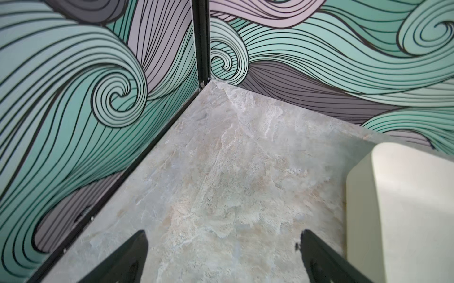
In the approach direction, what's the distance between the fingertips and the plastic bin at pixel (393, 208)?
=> 12.7 cm
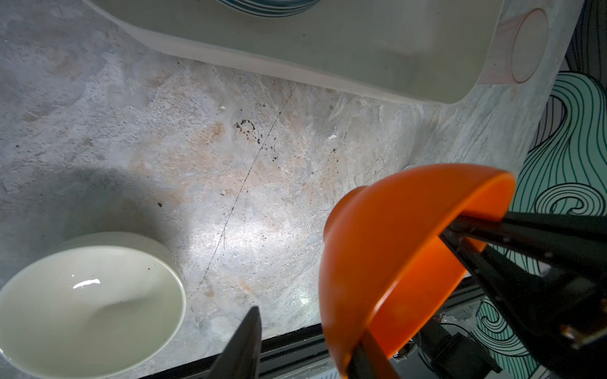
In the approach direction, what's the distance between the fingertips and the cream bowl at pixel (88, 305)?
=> 8.1 cm
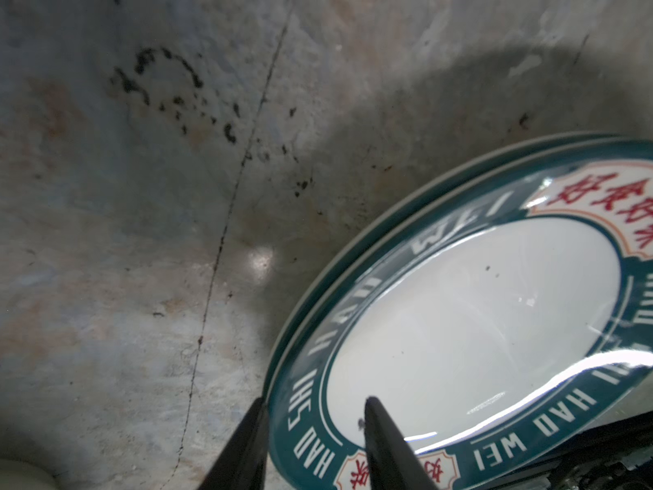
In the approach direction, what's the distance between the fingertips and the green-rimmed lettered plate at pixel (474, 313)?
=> 3.6 cm
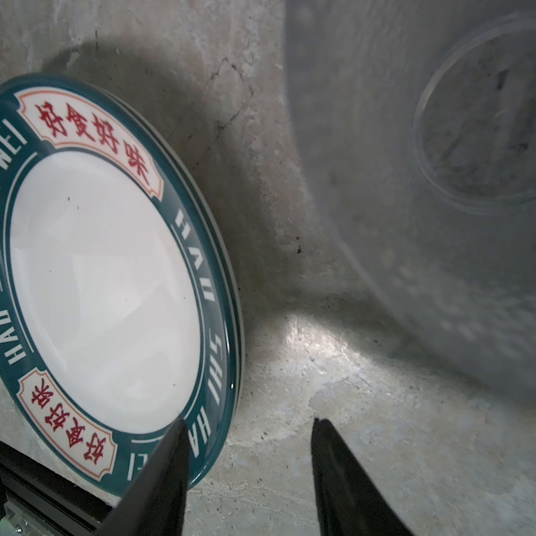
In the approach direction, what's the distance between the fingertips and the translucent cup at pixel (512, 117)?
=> 2.9 cm
